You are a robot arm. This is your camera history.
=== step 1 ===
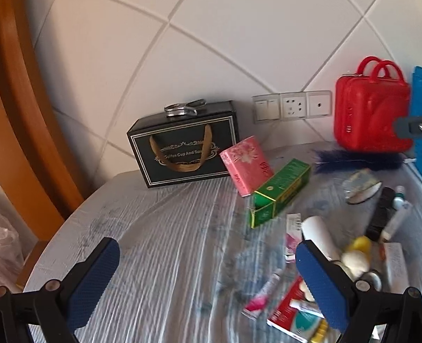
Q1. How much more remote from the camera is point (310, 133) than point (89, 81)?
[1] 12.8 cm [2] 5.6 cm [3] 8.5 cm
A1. [3] 8.5 cm

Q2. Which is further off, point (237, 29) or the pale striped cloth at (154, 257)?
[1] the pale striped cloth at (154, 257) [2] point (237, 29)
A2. [2] point (237, 29)

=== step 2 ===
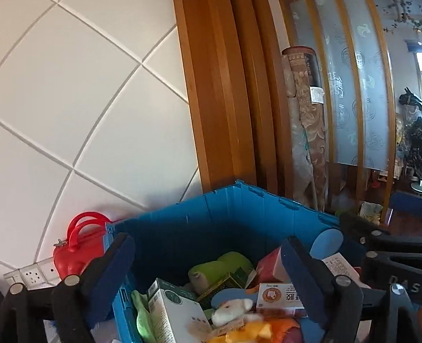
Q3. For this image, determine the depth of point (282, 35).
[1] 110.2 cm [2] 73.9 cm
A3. [1] 110.2 cm

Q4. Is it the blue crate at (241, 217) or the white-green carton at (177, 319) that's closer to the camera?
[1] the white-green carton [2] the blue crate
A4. [1] the white-green carton

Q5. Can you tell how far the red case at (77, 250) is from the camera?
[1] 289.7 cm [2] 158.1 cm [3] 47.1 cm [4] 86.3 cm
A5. [3] 47.1 cm

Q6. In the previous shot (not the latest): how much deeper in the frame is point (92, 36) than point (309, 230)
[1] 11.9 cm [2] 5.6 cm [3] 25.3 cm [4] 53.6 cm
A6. [1] 11.9 cm

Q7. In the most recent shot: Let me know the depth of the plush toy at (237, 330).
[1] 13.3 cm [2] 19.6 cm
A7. [2] 19.6 cm

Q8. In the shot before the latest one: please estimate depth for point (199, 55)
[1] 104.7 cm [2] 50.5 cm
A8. [2] 50.5 cm

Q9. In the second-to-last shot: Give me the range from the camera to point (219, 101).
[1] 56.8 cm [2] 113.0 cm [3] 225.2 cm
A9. [1] 56.8 cm

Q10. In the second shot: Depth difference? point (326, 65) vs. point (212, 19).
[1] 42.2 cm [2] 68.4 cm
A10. [1] 42.2 cm

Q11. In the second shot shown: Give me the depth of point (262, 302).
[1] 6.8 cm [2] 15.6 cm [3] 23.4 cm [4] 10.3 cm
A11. [3] 23.4 cm

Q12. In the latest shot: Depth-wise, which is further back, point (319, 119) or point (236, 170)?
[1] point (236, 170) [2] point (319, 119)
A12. [2] point (319, 119)

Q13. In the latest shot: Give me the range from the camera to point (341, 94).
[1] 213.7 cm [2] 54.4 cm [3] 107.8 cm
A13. [3] 107.8 cm

